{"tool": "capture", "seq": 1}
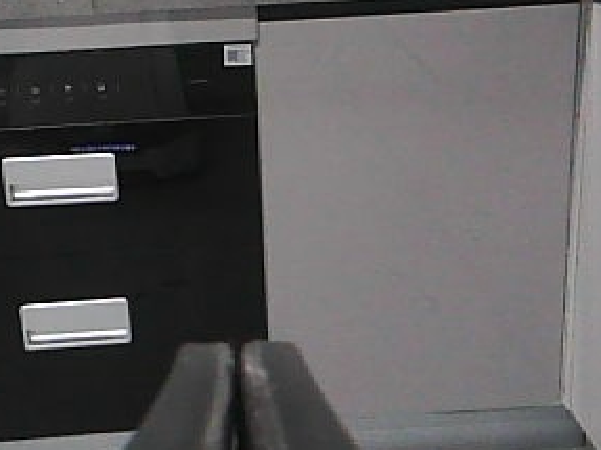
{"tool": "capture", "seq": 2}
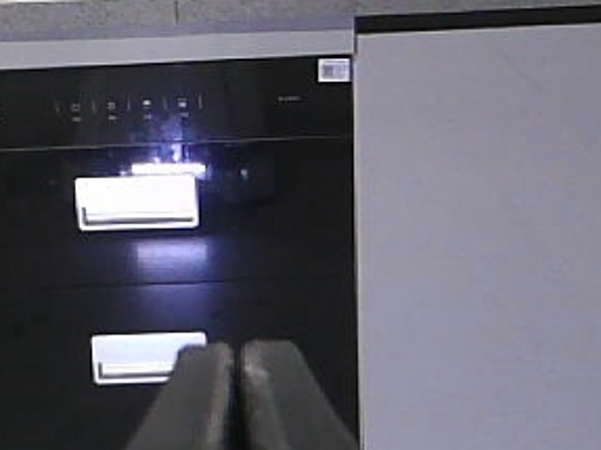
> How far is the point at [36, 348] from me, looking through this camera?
~146 centimeters
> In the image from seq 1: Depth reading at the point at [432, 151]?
~153 centimeters
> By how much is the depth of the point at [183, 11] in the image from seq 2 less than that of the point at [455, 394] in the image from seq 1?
43 centimeters
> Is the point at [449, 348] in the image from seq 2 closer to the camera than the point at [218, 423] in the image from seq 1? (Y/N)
N
